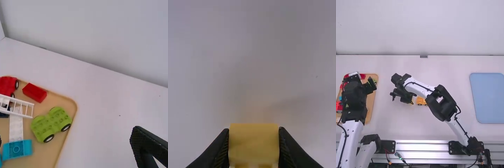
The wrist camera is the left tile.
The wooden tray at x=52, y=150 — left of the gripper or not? yes
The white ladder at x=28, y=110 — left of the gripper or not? yes
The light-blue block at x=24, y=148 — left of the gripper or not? yes
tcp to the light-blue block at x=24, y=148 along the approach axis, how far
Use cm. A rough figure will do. The forward distance from the fingertips along the tool axis to the light-blue block at x=24, y=148 is 13 cm.
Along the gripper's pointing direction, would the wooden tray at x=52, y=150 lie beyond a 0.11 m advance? yes
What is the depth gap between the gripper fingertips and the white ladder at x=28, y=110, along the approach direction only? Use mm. Along the tool axis, the white ladder at x=28, y=110 sits beyond the tool tip by 230 mm.
